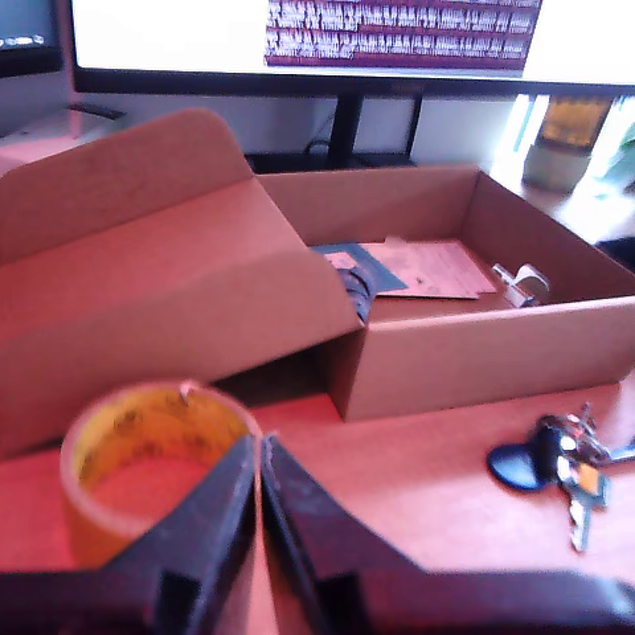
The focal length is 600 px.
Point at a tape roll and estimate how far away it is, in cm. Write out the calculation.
Position in the image: (146, 422)
Edges: (66, 514), (210, 389)
Span in the image = √((210 - 66)² + (514 - 389)²) = 191 px
Physical span ≈ 8.3 cm
Depth = focal length · physical span / span in the image = 600 · 8.3 / 191 = 26.1 cm
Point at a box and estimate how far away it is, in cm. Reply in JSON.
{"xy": [426, 356], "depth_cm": 32.4}
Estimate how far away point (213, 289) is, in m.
0.268
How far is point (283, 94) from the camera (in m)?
0.481
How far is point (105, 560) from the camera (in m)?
0.232
